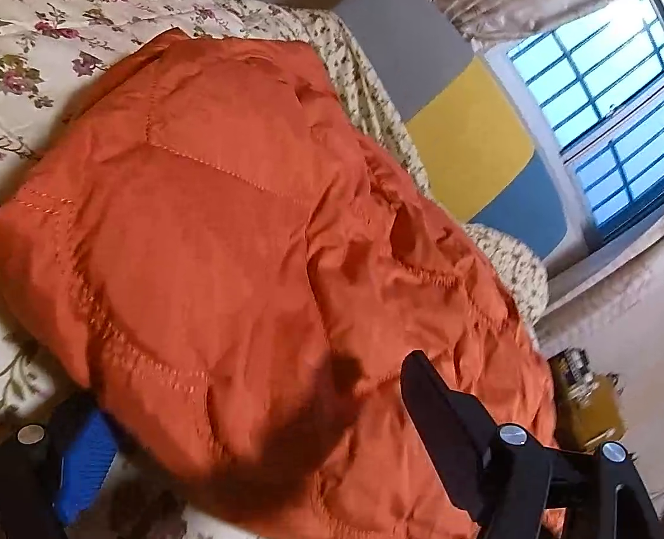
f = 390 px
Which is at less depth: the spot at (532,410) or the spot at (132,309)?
The spot at (132,309)
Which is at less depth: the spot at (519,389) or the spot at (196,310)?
The spot at (196,310)
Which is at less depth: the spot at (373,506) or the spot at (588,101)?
The spot at (373,506)
